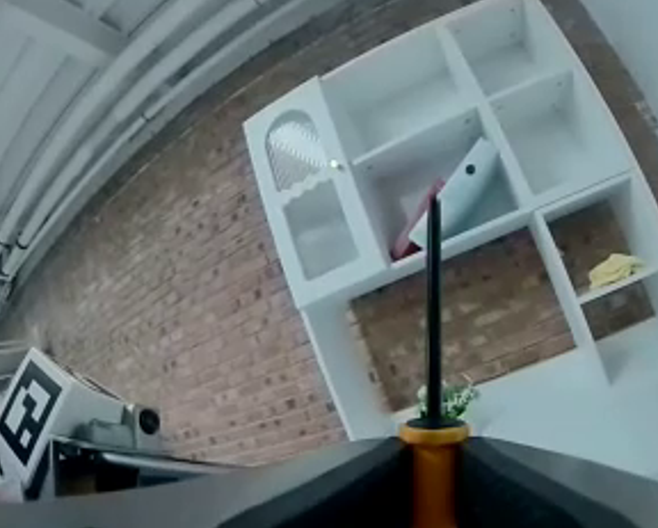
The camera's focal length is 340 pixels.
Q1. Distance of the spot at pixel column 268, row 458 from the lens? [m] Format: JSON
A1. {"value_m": 1.5}

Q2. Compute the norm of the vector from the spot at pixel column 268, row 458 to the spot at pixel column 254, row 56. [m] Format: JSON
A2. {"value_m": 1.9}

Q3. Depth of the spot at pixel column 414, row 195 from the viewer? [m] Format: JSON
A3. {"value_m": 1.1}

